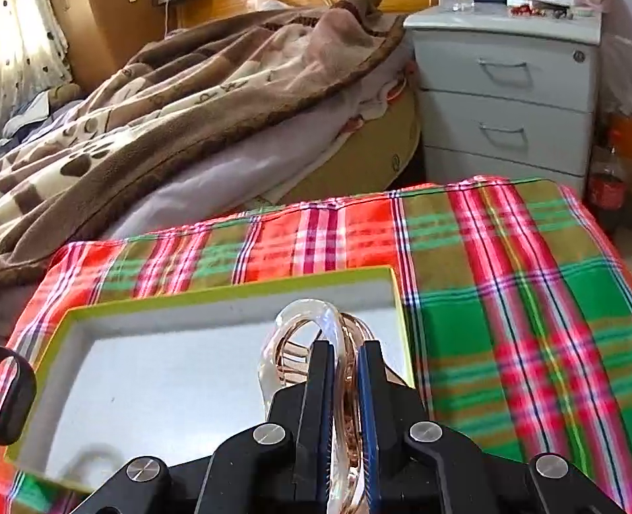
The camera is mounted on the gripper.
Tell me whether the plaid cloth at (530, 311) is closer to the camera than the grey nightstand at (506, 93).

yes

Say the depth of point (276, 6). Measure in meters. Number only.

1.269

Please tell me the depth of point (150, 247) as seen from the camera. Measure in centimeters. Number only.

40.4

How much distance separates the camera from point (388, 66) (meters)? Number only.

0.812

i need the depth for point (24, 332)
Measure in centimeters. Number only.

33.9

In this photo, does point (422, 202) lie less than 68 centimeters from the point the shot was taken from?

yes

